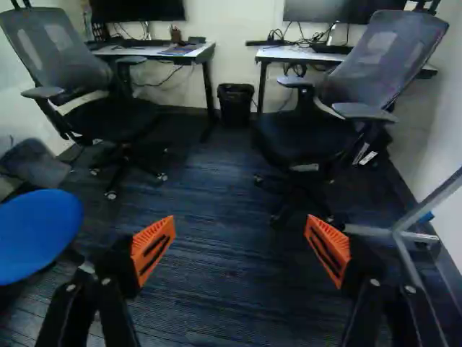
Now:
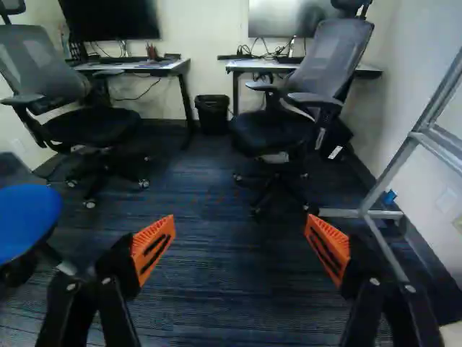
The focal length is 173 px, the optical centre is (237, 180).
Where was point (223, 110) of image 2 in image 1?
[246, 100]
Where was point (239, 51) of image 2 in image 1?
[270, 37]
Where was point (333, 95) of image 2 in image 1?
[383, 104]
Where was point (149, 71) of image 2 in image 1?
[172, 59]
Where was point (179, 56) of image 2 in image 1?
[204, 39]
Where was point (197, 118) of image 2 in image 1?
[218, 108]
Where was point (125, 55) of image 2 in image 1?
[148, 37]
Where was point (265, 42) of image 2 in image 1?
[301, 26]
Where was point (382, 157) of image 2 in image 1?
[424, 170]
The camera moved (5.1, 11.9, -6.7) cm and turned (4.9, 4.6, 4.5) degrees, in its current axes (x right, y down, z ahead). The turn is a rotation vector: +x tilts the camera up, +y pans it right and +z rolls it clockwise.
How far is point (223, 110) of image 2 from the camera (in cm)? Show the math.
Same point in image 1: (246, 100)
Lens distortion: small
Without the rotation = (246, 100) rotated by (-4.9, -4.6, -4.5) degrees = (227, 117)
Parallax in y = 117 − 110 = 7 px, too small to triangulate
Estimated depth ≈ 192.9 cm
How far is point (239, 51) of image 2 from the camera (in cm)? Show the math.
Same point in image 1: (270, 37)
Lens distortion: small
Without the rotation = (270, 37) rotated by (-4.9, -4.6, -4.5) degrees = (244, 60)
Parallax in y = 60 − 51 = 9 px, too small to triangulate
Estimated depth ≈ 169.5 cm
